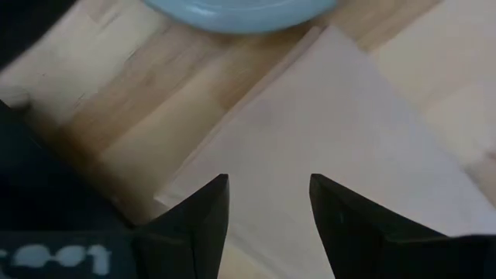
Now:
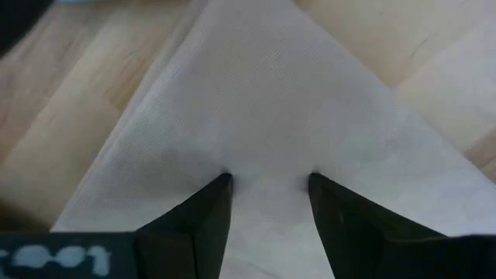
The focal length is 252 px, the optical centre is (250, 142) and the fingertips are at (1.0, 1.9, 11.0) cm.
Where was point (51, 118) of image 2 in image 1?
[170, 107]
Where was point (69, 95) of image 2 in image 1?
[190, 93]
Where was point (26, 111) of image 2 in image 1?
[153, 101]
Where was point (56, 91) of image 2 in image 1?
[181, 89]
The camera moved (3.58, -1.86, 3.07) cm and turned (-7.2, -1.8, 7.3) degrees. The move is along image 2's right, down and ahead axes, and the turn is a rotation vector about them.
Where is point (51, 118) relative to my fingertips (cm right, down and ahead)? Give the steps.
Match in image 1: (170, 107)
Lens distortion: small
With the camera's turn undone = (170, 107) rotated by (7.2, 1.8, -7.3) degrees = (171, 85)
Parallax in x = 171 - 51 = 120 px
Pixels from centre = 171 - 250 = -79 px
Depth = (focal length * move right - pixels from centre * move ahead) / parallax = (252 * 3.58 - (-79) * 3.07) / 120 = (902.16 - (-242.53)) / 120 = 1144.69 / 120 = 9.5 cm
Right of the camera = (x - centre x) * depth / focal length = (51 - 250) * 9.5 / 252 = -7.5 cm
Down from the camera = (y - centre y) * depth / focal length = (118 - 142) * 9.5 / 252 = -0.9 cm
Offset = (right, down, depth) - fingertips = (-7.5, -0.9, 9.5) - (1.0, 1.9, 11.0) = (-8.5, -2.8, -1.5) cm
Between the fingers? no
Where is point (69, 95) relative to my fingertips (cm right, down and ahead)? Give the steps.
Match in image 1: (190, 93)
Lens distortion: small
With the camera's turn undone = (190, 93) rotated by (7.2, 1.8, -7.3) degrees = (189, 68)
Parallax in x = 189 - 69 = 120 px
Pixels from centre = 189 - 250 = -61 px
Depth = (focal length * move right - pixels from centre * move ahead) / parallax = (252 * 3.58 - (-61) * 3.07) / 120 = (902.16 - (-187.27)) / 120 = 1089.43 / 120 = 9.1 cm
Right of the camera = (x - centre x) * depth / focal length = (69 - 250) * 9.1 / 252 = -6.5 cm
Down from the camera = (y - centre y) * depth / focal length = (95 - 142) * 9.1 / 252 = -1.7 cm
Offset = (right, down, depth) - fingertips = (-6.5, -1.7, 9.1) - (1.0, 1.9, 11.0) = (-7.5, -3.6, -1.9) cm
Between the fingers? no
